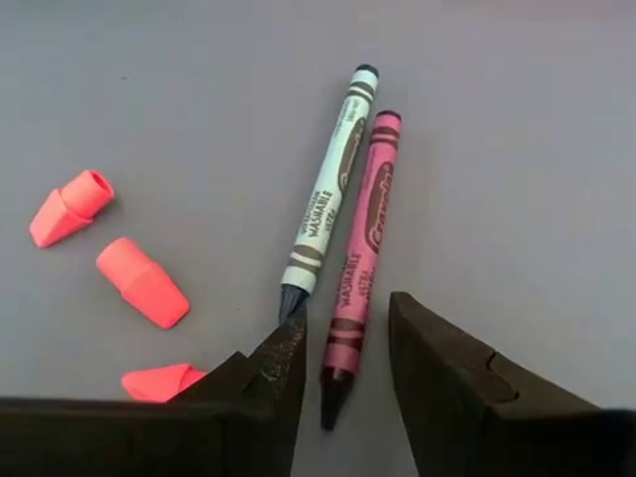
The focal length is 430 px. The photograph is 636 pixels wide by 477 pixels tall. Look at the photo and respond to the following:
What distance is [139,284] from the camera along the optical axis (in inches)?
4.04

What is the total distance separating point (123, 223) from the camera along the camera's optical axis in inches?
4.66

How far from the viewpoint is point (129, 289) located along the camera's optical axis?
0.102 metres

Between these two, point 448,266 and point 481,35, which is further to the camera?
point 481,35

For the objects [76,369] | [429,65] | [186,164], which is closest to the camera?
[76,369]

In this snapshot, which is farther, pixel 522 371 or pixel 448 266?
pixel 448 266

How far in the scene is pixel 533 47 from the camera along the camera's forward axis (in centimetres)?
15.3

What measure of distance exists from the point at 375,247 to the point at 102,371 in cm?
7.4

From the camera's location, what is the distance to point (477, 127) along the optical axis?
0.136 m

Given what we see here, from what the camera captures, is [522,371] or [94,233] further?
[94,233]

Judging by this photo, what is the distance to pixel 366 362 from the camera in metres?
0.105

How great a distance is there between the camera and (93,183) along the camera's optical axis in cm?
11.2

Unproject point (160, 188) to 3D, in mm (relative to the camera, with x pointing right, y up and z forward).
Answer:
(-46, 14, 124)

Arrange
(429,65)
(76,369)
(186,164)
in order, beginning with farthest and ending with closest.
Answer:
(429,65) > (186,164) > (76,369)

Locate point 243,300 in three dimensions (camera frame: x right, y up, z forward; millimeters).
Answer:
(-19, -16, 110)

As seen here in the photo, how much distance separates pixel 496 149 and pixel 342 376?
0.084 m

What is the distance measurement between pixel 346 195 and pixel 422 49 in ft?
0.212

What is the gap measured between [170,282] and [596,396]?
0.348 ft

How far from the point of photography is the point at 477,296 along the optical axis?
113 mm

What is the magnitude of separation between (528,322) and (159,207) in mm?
103

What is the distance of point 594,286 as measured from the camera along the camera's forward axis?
11.5 centimetres

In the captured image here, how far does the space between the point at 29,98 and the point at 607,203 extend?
0.182 metres

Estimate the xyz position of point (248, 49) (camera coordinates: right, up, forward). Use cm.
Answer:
(-2.4, 6.6, 14.8)
